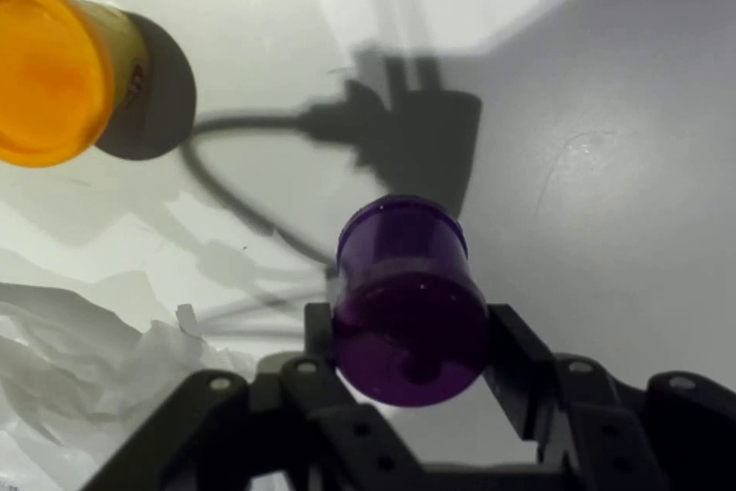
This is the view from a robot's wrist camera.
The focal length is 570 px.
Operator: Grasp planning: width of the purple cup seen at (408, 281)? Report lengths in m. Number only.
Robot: 0.039
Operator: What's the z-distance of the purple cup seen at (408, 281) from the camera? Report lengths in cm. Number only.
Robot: 14.4
